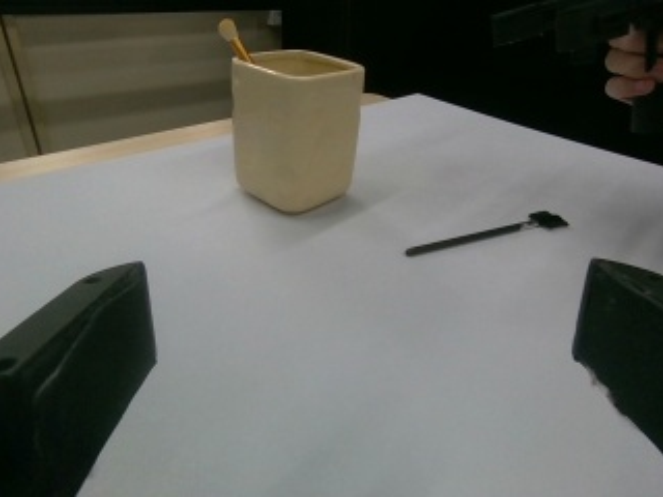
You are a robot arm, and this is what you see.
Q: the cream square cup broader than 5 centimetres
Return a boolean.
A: true
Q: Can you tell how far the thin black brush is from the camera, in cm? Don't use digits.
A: thirty-six centimetres
